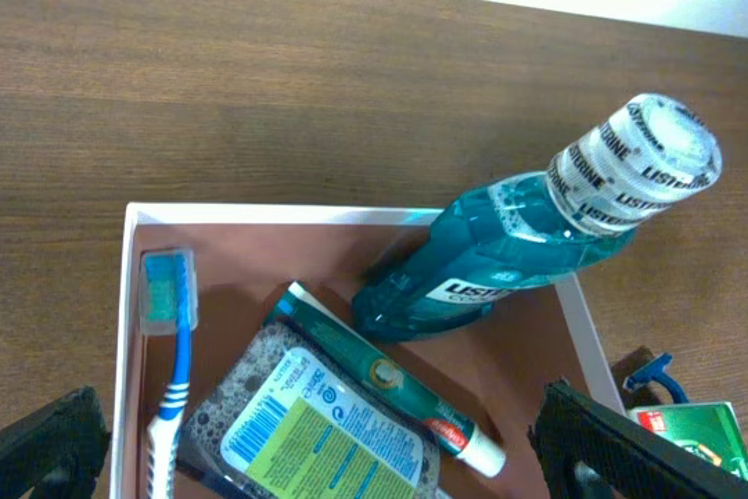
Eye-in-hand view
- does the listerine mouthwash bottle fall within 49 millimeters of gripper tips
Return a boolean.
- False
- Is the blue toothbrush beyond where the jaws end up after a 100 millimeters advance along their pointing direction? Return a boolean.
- False
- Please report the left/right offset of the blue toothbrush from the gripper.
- 55 millimeters left.
